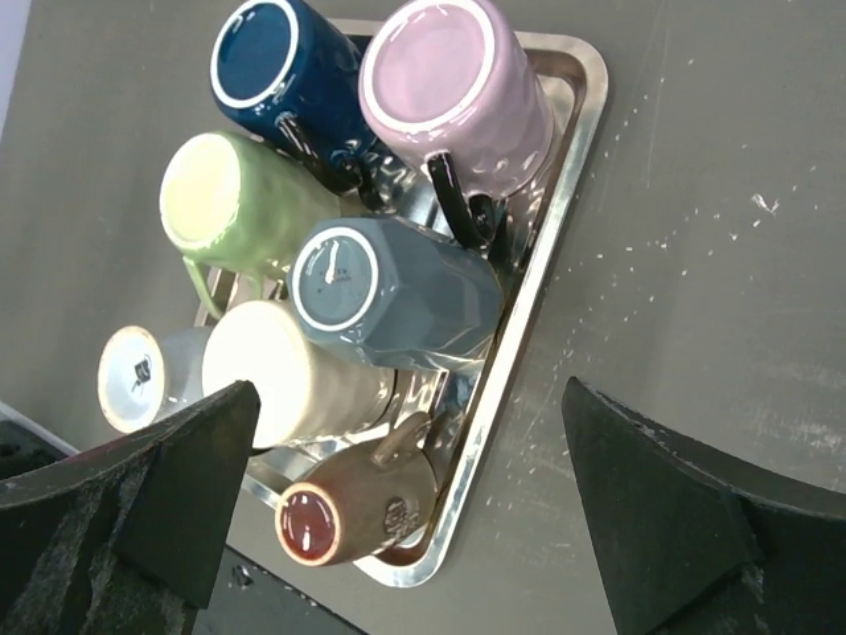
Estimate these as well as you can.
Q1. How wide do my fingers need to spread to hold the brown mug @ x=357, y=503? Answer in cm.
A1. It measures about 5.9 cm.

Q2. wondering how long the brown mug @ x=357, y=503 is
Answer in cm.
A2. Looks like 9.6 cm.

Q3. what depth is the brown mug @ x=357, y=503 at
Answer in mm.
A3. I'd say 266 mm.

